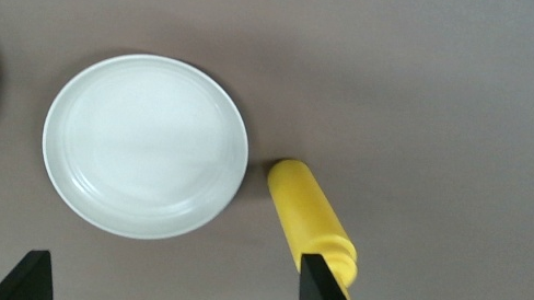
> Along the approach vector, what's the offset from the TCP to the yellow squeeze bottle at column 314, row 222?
about 179 mm
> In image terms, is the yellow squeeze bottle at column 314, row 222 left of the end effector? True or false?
false
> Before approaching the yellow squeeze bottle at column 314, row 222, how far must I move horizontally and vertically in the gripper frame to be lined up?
100 mm right; 55 mm down
